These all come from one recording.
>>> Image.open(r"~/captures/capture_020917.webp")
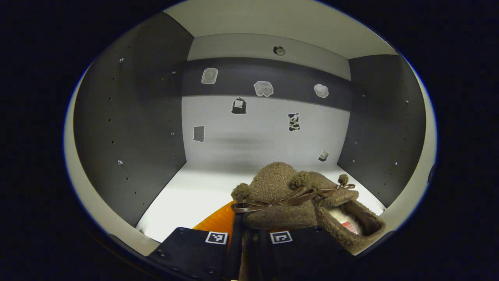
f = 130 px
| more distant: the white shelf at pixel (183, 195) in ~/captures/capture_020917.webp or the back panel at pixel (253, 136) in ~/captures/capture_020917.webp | the back panel |
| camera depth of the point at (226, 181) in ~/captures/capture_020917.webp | 27 cm |
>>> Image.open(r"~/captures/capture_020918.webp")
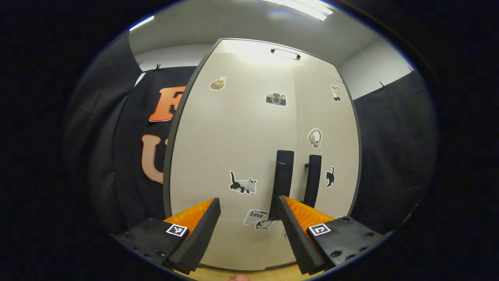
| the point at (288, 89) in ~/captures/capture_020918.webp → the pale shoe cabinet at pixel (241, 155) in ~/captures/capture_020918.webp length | 22 cm |
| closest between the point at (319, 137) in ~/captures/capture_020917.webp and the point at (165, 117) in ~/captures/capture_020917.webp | the point at (165, 117) in ~/captures/capture_020917.webp |
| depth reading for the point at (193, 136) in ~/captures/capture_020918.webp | 23 cm |
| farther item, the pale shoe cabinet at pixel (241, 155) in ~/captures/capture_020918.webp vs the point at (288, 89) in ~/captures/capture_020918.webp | the point at (288, 89) in ~/captures/capture_020918.webp |
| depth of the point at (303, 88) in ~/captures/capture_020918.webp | 28 cm |
